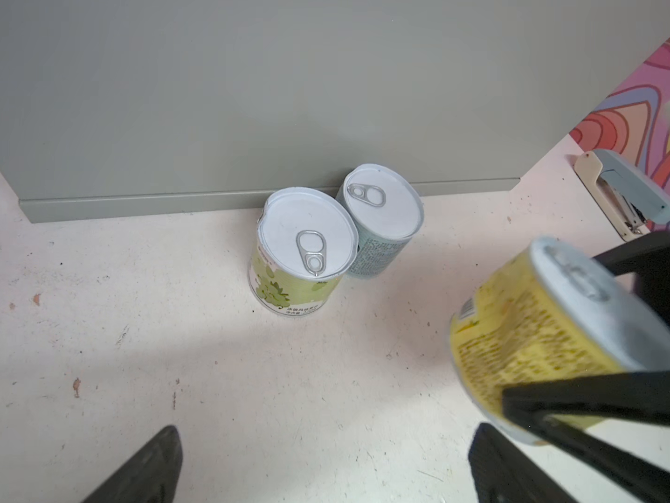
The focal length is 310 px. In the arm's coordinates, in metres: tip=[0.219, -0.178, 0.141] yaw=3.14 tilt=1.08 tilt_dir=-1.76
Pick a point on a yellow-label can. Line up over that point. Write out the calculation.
Yellow-label can: at (543, 331)
Going straight down, the gripper lands at: (254, 470)
Error right in the picture ≈ 0.092 m
Error up in the picture ≈ 0.040 m
Picture right, in the arm's axes = (cos(yaw), sin(yaw)) = (cos(3.14), sin(3.14)) = (-1.000, 0.002)
Picture up, in the arm's axes = (-sin(yaw), cos(yaw)) = (-0.002, -1.000)
Move = error right * picture right + error up * picture up = 0.092 * (-1.000, 0.002) + 0.040 * (-0.002, -1.000) = (-0.092, -0.040) m
Target = tip + move = (0.219, -0.178) + (-0.092, -0.040) = (0.127, -0.218) m
Distance to move = sqrt((-0.092)^2 + (-0.040)^2) = 0.100 m
Lined up already (within 0.02 m)? 0.100 >= 0.02, so no
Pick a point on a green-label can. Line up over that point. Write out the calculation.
Green-label can: at (300, 262)
Going straight down, the gripper lands at: (254, 470)
Error right in the picture ≈ 0.009 m
Error up in the picture ≈ 0.109 m
Picture right, in the arm's axes = (cos(yaw), sin(yaw)) = (cos(3.14), sin(3.14)) = (-1.000, 0.002)
Picture up, in the arm's axes = (-sin(yaw), cos(yaw)) = (-0.002, -1.000)
Move = error right * picture right + error up * picture up = 0.009 * (-1.000, 0.002) + 0.109 * (-0.002, -1.000) = (-0.009, -0.109) m
Target = tip + move = (0.219, -0.178) + (-0.009, -0.109) = (0.210, -0.287) m
Distance to move = sqrt((-0.009)^2 + (-0.109)^2) = 0.109 m
Lined up already (within 0.02 m)? 0.109 >= 0.02, so no
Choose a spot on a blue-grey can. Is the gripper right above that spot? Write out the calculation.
Blue-grey can: at (381, 219)
Going straight down, the gripper lands at: (254, 470)
Error right in the picture ≈ 0.074 m
Error up in the picture ≈ 0.159 m
Picture right, in the arm's axes = (cos(yaw), sin(yaw)) = (cos(3.14), sin(3.14)) = (-1.000, 0.002)
Picture up, in the arm's axes = (-sin(yaw), cos(yaw)) = (-0.002, -1.000)
Move = error right * picture right + error up * picture up = 0.074 * (-1.000, 0.002) + 0.159 * (-0.002, -1.000) = (-0.074, -0.159) m
Target = tip + move = (0.219, -0.178) + (-0.074, -0.159) = (0.145, -0.337) m
Distance to move = sqrt((-0.074)^2 + (-0.159)^2) = 0.175 m
Lined up (within 0.02 m)? 0.175 >= 0.02, so no
